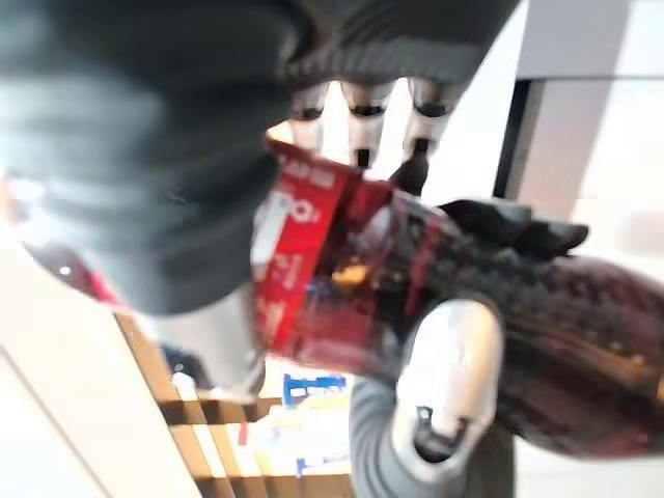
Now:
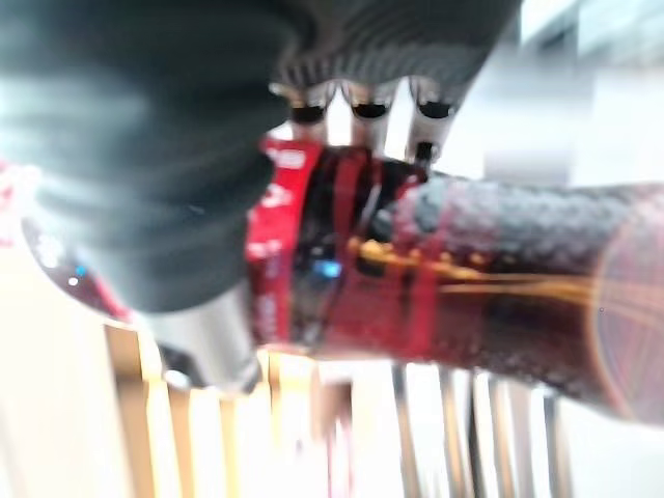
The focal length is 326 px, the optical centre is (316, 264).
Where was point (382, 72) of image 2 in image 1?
on the gripper
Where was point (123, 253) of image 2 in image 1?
on the gripper
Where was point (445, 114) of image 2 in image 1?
on the gripper
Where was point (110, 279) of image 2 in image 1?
on the gripper
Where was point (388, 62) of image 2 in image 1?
on the gripper
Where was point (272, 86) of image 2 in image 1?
on the gripper
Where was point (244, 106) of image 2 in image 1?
on the gripper
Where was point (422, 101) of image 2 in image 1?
on the gripper
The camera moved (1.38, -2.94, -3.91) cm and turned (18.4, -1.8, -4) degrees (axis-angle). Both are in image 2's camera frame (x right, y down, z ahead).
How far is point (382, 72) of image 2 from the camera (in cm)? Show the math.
Same point in image 1: it moves with the camera, so can't triangulate
Depth ≈ 7.7 cm
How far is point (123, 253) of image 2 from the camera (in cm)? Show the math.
Same point in image 1: it moves with the camera, so can't triangulate
Depth ≈ 5.6 cm
